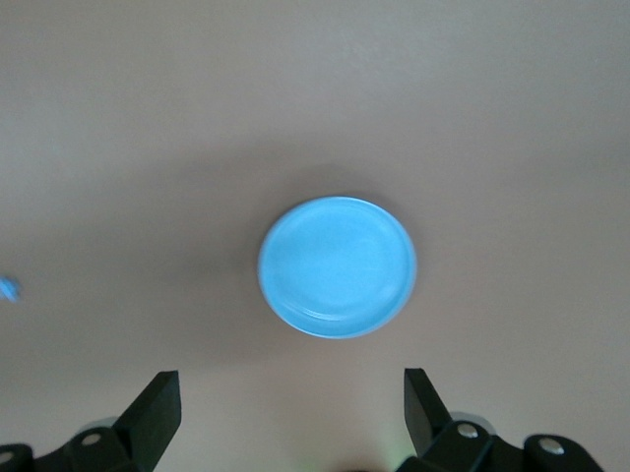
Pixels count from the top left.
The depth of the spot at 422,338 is 55.0 cm.
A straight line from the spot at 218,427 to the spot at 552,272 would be 54.9 cm long.
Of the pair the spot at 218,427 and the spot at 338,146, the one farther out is the spot at 218,427.
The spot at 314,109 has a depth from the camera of 44.3 cm.
